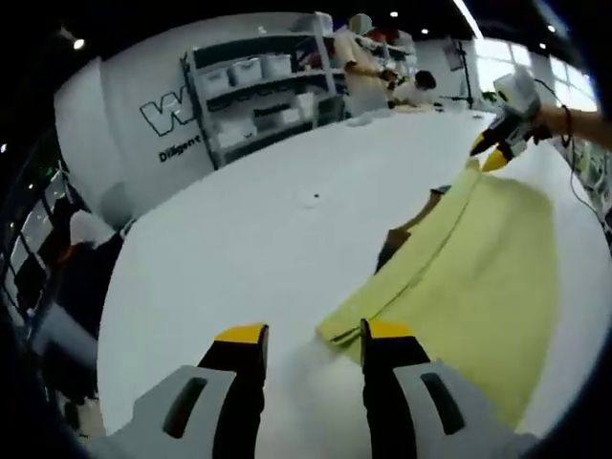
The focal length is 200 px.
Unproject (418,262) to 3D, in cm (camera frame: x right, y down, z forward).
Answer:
(10.1, 3.1, 17.0)

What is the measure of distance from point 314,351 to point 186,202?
1.908ft

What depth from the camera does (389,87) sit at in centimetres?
121.1

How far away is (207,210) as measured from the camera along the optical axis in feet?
1.39

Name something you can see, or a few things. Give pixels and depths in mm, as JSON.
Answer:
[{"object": "white table", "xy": [239, 249], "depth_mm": 270}]

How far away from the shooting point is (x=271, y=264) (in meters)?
0.23

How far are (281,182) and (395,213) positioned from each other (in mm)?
267

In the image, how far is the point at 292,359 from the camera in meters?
0.14

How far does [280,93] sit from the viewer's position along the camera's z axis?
7.632 feet

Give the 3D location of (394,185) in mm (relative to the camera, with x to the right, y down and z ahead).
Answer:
(138, -71, 308)

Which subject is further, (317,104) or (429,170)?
(317,104)

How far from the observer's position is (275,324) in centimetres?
16.5

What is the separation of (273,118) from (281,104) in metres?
0.24

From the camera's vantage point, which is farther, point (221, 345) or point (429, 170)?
point (429, 170)

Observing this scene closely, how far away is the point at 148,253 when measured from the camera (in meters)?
0.34

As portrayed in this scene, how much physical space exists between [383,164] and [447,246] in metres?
0.26

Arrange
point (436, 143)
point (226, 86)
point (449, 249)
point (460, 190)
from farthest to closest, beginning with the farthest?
point (226, 86), point (436, 143), point (460, 190), point (449, 249)

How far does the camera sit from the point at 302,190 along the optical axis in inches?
14.56
